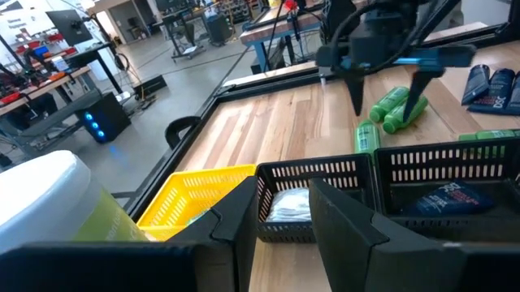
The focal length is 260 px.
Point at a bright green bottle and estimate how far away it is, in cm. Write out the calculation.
Pixel: (367, 140)
Edge pixels: (355, 137), (379, 137)
Size in pixels = 379 − 355 = 24 px
Physical size ≈ 3.6 cm
Distance from the camera = focal length × physical size ÷ size in pixels = 260 × 3.6 ÷ 24 = 39.0 cm
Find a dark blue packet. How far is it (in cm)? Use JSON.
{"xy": [453, 199], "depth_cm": 28.3}
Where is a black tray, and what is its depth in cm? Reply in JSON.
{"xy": [344, 170], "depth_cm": 35.9}
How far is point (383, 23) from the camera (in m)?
0.284
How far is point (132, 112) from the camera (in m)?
4.011
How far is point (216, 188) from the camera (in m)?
0.414
